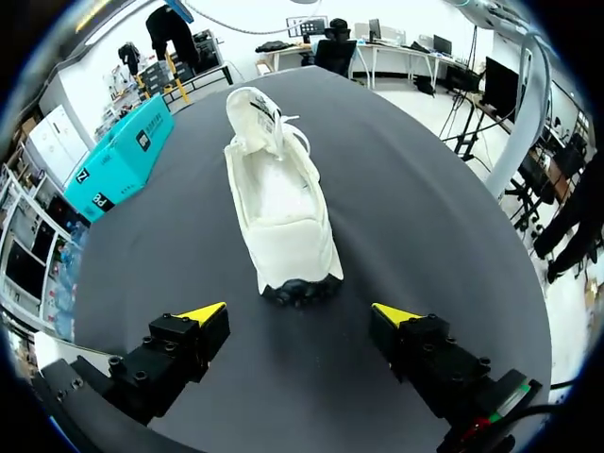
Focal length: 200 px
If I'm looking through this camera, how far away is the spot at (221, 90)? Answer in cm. Around 72.2 centimeters.
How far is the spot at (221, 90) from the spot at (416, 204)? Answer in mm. I get 963 millimeters.
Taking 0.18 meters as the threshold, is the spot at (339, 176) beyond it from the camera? Yes
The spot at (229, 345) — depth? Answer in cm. Somewhere near 18.3 centimeters.
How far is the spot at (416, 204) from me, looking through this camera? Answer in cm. Its depth is about 24.4 centimeters.
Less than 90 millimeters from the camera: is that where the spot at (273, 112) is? No
